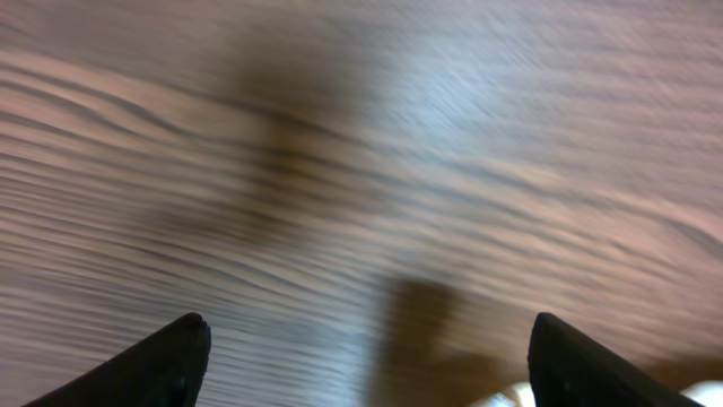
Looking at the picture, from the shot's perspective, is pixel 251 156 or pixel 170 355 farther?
pixel 251 156

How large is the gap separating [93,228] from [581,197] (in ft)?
0.553

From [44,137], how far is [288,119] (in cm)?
7.8

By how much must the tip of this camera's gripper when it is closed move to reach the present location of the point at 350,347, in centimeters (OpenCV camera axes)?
(-0.3, 1.9, 4.0)

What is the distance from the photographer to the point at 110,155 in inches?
4.67

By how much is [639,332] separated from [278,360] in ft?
0.454

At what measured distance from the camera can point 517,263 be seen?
0.132m

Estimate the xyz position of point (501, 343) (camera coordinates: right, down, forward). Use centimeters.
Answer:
(5.2, 5.2, 13.8)

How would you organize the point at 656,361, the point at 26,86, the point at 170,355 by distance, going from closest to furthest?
the point at 170,355 → the point at 26,86 → the point at 656,361

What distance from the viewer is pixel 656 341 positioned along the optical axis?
0.463 ft

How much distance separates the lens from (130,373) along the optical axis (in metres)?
0.064

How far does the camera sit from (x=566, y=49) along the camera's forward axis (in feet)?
0.391

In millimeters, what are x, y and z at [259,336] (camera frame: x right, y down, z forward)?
(-37, 48, 133)

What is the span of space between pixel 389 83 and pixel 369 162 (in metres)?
0.026

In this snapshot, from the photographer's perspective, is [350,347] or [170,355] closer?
[170,355]

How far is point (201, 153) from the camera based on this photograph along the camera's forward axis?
0.393 feet

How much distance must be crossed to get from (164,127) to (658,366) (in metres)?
0.203

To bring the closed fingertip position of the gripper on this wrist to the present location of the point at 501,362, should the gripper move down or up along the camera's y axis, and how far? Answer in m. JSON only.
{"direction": "down", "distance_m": 0.027}

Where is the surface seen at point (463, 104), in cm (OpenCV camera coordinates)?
(3.3, -3.3, 12.1)

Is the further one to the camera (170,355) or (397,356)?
(397,356)

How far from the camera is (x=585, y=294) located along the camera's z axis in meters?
0.136

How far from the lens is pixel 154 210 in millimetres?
122

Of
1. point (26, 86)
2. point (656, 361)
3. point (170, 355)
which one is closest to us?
point (170, 355)

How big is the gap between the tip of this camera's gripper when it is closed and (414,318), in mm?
44

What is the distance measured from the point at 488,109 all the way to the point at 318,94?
0.185ft

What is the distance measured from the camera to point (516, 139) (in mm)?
124

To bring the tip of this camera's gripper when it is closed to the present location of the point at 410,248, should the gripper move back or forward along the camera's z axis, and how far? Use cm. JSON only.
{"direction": "forward", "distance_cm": 3.4}
